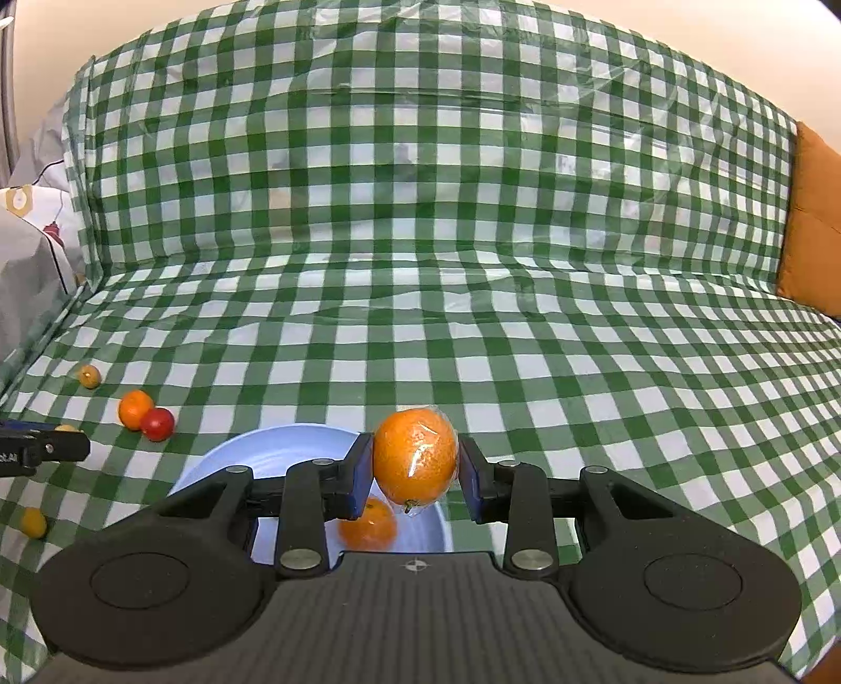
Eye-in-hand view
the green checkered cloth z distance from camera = 56.8 cm
